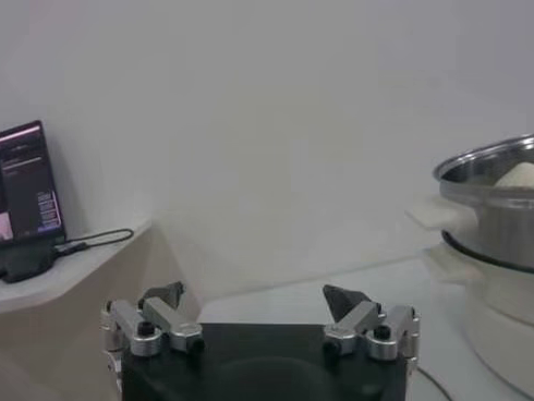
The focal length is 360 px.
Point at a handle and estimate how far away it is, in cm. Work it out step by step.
Location: (436, 214)
Edge pixels: (412, 205), (474, 228)
Span in pixels = sqrt((474 - 412)^2 + (228 - 205)^2) = 66 px
Real span ≈ 7.0 cm
Distance = focal length * real span / span in pixels = 360 * 7.0 / 66 = 38.2 cm
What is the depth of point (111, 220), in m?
0.780
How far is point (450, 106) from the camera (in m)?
0.651
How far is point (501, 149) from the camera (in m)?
0.453
